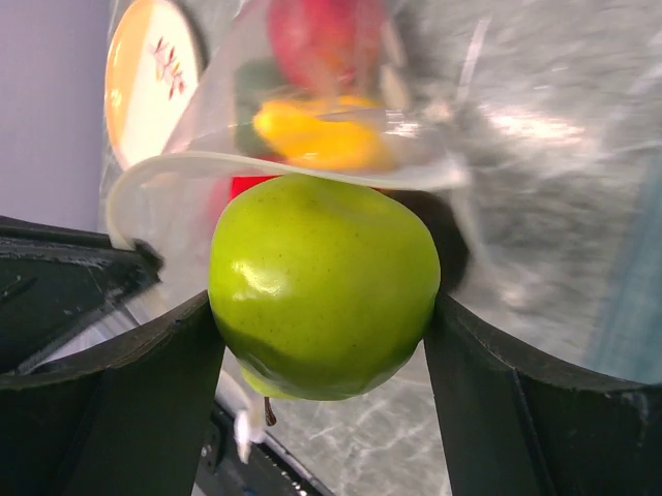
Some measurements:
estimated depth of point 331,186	4.6 inches
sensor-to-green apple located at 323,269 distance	3.9 inches
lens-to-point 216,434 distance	17.7 inches
